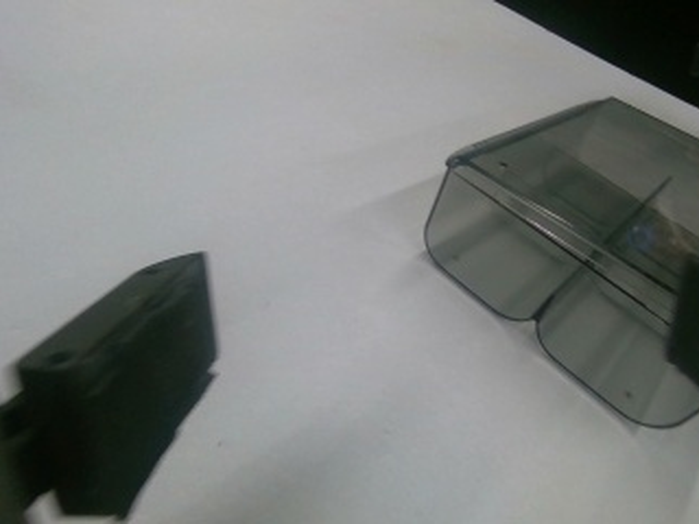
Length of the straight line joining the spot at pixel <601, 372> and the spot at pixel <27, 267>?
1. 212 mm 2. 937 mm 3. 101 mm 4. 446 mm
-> 1. 212 mm
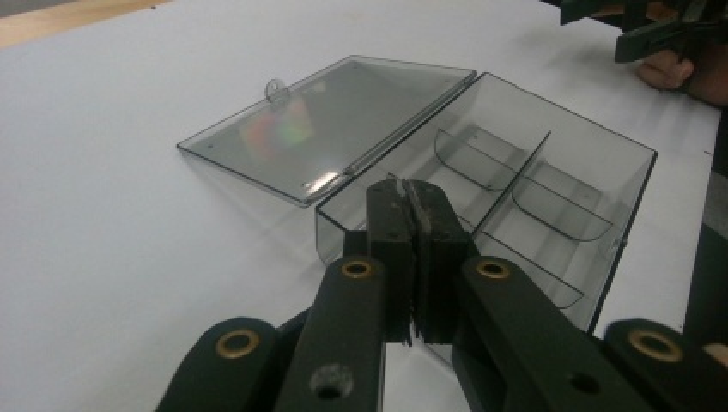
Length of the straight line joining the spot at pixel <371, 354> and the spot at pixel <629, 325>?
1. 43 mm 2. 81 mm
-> 1. 43 mm
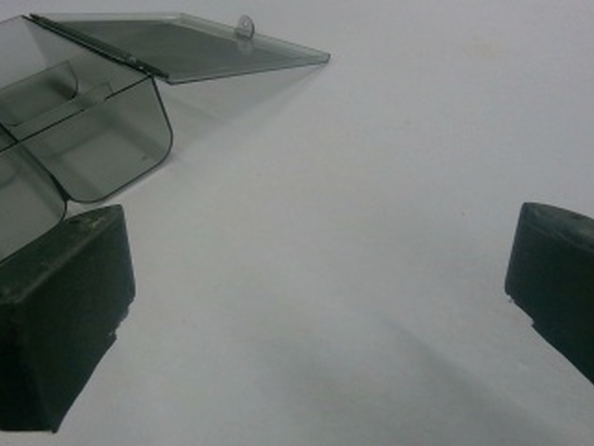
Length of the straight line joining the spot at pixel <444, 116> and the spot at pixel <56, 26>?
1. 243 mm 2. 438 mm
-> 1. 243 mm
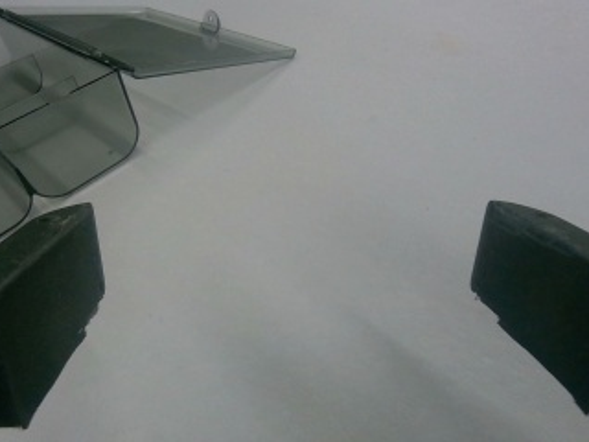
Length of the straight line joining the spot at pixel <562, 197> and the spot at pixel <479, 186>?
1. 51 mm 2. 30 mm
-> 2. 30 mm
